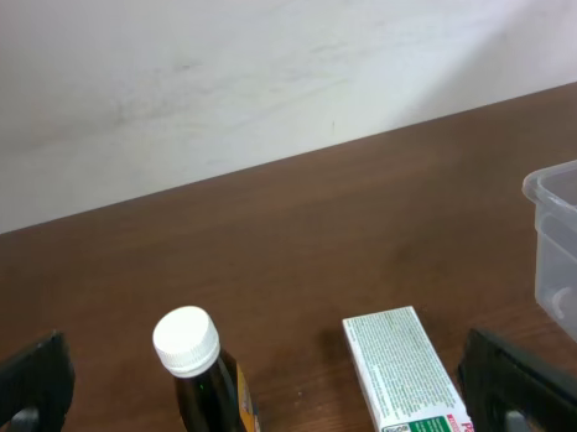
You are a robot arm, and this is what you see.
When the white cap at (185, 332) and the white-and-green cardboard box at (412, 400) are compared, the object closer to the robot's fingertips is the white cap.
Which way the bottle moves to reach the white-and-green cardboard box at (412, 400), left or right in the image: right.
